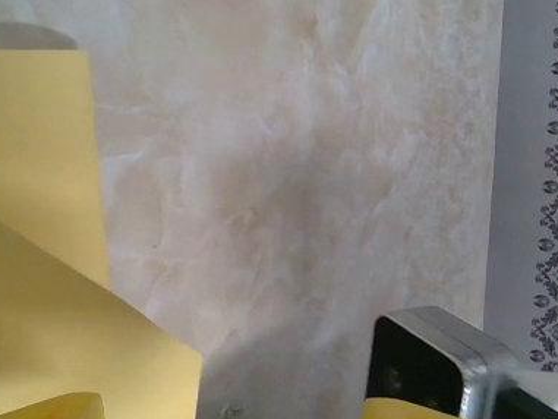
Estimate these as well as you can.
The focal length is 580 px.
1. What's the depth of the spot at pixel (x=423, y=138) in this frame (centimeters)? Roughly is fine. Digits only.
38
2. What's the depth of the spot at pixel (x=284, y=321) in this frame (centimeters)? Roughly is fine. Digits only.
24
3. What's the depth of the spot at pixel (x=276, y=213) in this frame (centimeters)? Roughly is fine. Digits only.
22
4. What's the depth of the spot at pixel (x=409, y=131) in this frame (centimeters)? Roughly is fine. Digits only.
35
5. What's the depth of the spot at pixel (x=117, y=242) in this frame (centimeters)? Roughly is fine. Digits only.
15
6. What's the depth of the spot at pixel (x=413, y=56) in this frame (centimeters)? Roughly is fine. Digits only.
35
